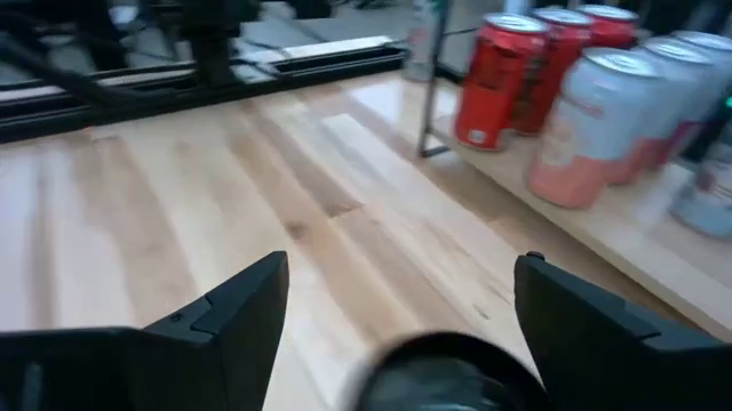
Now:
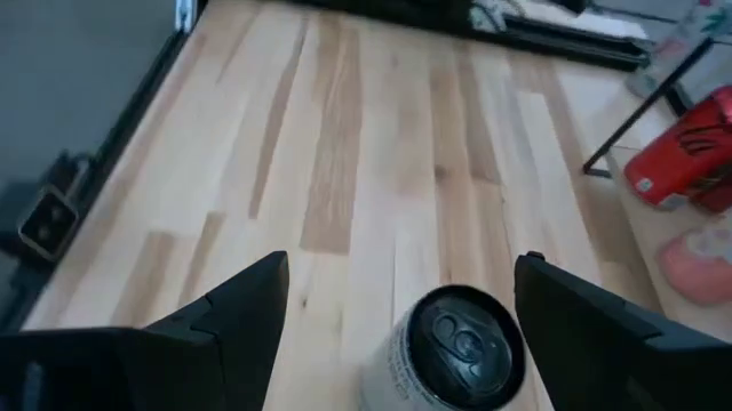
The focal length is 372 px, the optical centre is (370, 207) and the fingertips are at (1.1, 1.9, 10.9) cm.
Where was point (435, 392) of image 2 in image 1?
out of view
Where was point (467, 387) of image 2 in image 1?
out of view
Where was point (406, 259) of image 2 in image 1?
[312, 345]
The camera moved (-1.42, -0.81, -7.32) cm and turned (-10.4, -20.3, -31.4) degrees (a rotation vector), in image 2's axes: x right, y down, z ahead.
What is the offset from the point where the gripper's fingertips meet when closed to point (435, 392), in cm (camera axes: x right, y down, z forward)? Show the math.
In image 1: out of view, so can't triangulate
Depth ≈ 15.2 cm
Right of the camera = (x − centre x) × depth ÷ focal length = (435 − 370) × 15.2 ÷ 372 = 2.7 cm
Down from the camera = (y − centre y) × depth ÷ focal length = (392 − 207) × 15.2 ÷ 372 = 7.6 cm
Offset = (right, down, depth) − fingertips = (2.7, 7.6, 15.2) − (1.1, 1.9, 10.9) = (1.6, 5.7, 4.3) cm
Between the fingers? no
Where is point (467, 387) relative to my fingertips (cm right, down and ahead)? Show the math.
In image 1: out of view, so can't triangulate
Depth ≈ 15.2 cm
Right of the camera = (x − centre x) × depth ÷ focal length = (467 − 370) × 15.2 ÷ 372 = 4.0 cm
Down from the camera = (y − centre y) × depth ÷ focal length = (387 − 207) × 15.2 ÷ 372 = 7.4 cm
Offset = (right, down, depth) − fingertips = (4.0, 7.4, 15.2) − (1.1, 1.9, 10.9) = (2.9, 5.5, 4.3) cm
Between the fingers? no
